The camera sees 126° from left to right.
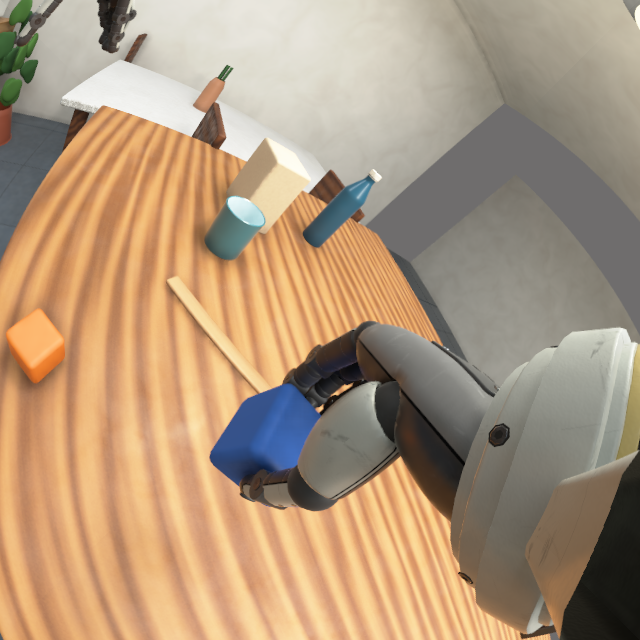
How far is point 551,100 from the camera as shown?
160.7 centimetres

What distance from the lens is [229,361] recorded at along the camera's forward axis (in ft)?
1.240

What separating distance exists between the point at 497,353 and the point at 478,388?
5.393m

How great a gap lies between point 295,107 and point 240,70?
646 millimetres

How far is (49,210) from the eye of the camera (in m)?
0.273

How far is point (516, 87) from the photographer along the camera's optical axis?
1.963 meters

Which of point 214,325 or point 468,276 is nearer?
point 214,325

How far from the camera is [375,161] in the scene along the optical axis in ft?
9.922

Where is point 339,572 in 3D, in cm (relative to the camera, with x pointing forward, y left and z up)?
(28.1, -2.6, -33.0)

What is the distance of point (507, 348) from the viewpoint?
433.3 centimetres

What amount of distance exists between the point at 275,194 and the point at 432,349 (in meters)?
0.549

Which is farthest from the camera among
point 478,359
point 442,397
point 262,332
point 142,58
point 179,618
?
point 478,359

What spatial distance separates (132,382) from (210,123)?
953 millimetres

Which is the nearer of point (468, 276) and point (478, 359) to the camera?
point (478, 359)

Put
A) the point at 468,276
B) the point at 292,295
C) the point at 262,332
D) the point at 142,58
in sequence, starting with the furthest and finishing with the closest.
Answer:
1. the point at 468,276
2. the point at 142,58
3. the point at 292,295
4. the point at 262,332

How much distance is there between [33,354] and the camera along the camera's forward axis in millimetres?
168

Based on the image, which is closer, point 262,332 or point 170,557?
point 170,557

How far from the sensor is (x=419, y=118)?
2608mm

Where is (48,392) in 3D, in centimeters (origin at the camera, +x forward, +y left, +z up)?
(19.2, 26.6, -7.1)

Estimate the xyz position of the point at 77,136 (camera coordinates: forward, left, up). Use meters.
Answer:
(0.369, 0.504, 0.382)

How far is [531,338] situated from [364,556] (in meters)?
5.130

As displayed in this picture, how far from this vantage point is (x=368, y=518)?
369 millimetres

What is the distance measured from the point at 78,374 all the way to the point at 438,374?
1.064 feet
